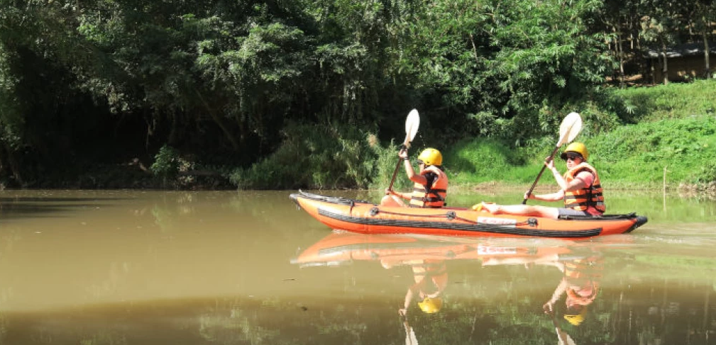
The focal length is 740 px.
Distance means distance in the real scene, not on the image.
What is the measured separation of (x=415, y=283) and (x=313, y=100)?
14.0 metres

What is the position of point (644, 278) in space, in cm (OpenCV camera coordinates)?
(244, 90, 626)

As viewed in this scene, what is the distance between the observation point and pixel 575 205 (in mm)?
8976

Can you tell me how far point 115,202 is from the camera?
46.9 ft

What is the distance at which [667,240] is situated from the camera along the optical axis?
27.3ft

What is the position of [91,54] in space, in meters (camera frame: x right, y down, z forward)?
(-6.03, -2.66, 16.67)

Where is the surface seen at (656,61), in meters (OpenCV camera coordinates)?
(11.87, -4.39, 29.48)

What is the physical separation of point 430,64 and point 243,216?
11335 mm

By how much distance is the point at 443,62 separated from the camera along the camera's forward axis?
21614 millimetres

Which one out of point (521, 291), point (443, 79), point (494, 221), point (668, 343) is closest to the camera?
point (668, 343)

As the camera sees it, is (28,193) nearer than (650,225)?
No

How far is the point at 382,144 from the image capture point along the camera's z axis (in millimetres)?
19172

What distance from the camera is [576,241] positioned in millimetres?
8542

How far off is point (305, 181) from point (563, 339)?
1398 centimetres

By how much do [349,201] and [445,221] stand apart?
145cm

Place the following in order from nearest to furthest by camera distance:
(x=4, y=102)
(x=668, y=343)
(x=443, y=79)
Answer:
1. (x=668, y=343)
2. (x=4, y=102)
3. (x=443, y=79)

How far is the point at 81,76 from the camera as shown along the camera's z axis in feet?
60.7

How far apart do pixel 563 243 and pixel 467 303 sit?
3.49m

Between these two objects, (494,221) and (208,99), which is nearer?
(494,221)

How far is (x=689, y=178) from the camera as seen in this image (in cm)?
1659

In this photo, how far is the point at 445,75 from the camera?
21.3 metres

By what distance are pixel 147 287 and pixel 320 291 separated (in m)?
1.42

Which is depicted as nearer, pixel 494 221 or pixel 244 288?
pixel 244 288
